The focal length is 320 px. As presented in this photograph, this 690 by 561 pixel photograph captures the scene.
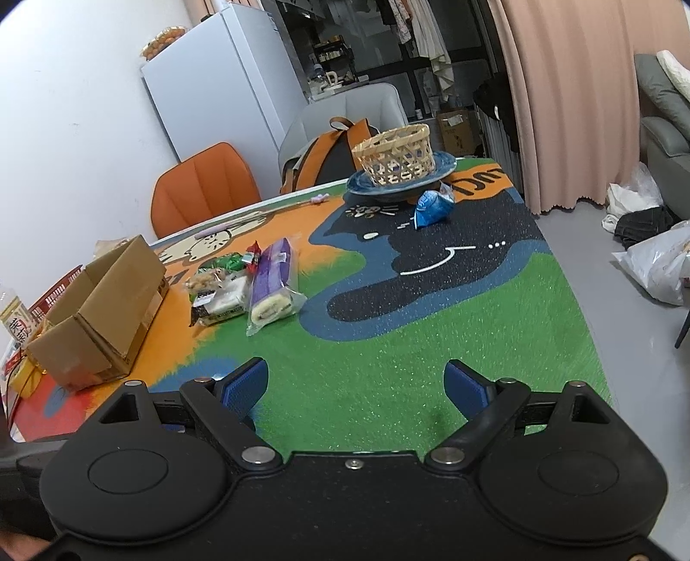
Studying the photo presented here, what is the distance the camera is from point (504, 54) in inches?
43.50

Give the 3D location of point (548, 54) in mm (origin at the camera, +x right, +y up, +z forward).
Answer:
(917, 1088, 1012)

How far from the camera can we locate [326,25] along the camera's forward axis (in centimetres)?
252.4

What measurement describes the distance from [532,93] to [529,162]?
363 millimetres

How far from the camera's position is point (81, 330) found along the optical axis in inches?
9.99

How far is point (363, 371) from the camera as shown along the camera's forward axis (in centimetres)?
22.0

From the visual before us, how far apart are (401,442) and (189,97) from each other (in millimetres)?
1450

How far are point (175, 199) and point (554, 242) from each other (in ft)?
5.741

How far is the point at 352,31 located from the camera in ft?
8.401

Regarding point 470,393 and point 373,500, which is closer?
point 373,500

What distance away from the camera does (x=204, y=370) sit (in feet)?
0.896

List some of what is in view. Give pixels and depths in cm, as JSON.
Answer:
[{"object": "grey chair", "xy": [358, 108], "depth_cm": 87.7}]

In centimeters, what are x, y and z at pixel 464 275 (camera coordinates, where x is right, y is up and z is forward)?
(9.5, 0.9, 26.6)

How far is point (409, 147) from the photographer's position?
384 millimetres

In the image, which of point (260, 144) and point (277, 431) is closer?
point (277, 431)

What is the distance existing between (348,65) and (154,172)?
2.358 metres

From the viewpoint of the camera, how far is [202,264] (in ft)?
1.621

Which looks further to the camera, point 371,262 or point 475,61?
point 475,61
